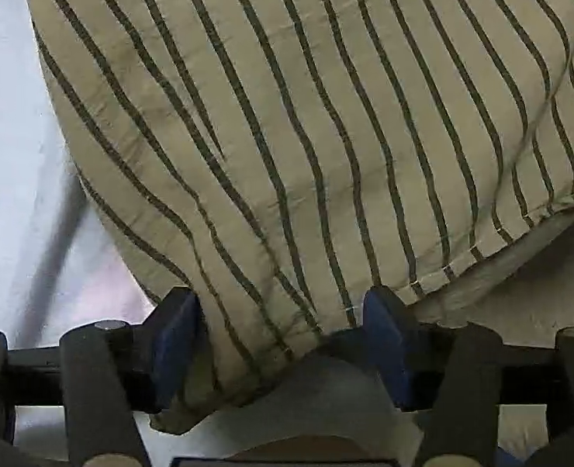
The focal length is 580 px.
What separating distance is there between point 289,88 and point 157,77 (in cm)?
3.4

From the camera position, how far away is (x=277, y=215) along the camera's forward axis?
145mm

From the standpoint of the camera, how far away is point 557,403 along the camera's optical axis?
0.08 metres

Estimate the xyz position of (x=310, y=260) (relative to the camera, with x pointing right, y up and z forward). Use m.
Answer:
(0.006, -0.007, 0.151)

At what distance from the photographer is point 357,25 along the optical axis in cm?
15.0

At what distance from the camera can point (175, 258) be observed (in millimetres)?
143

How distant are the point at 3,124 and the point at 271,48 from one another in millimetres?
77

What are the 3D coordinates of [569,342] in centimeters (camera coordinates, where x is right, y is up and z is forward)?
(4.7, -2.0, 8.8)

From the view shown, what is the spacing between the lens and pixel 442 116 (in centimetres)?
15.7

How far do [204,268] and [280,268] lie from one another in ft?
0.06

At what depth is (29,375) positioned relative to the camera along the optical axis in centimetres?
8.6

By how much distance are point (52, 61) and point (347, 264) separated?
9.5 centimetres

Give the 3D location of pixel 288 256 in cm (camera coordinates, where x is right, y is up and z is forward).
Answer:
(0.0, -0.6, 14.7)

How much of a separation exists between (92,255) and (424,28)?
0.374 ft

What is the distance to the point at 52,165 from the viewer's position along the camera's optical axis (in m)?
0.14

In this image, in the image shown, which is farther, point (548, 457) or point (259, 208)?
point (259, 208)

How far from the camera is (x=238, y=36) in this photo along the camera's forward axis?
0.458 feet

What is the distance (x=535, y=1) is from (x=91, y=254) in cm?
15.3

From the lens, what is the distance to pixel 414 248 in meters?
0.16

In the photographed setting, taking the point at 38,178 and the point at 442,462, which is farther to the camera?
the point at 38,178

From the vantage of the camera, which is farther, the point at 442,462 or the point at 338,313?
the point at 338,313
